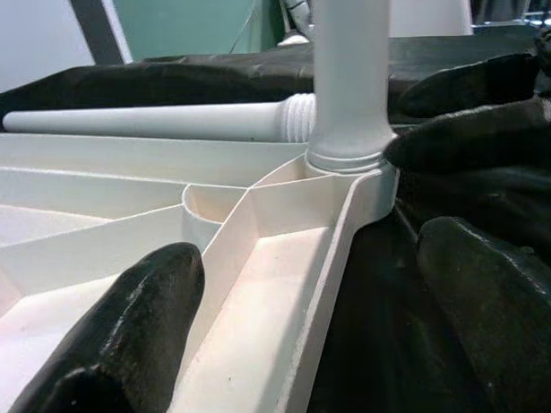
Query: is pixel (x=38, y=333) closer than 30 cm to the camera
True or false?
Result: true
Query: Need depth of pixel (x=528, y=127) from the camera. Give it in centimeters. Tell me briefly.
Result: The estimated depth of pixel (x=528, y=127) from the camera is 16.2 cm.
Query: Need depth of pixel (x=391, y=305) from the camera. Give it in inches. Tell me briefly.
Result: The range from the camera to pixel (x=391, y=305) is 6.5 in.
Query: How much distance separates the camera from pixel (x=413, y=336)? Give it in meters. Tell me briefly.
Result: The z-distance from the camera to pixel (x=413, y=336) is 0.149 m.
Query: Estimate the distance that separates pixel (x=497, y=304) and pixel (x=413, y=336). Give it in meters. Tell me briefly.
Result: The distance separating pixel (x=497, y=304) and pixel (x=413, y=336) is roughly 0.087 m.
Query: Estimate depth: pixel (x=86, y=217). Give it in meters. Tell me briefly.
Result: The range from the camera to pixel (x=86, y=217) is 0.269 m.
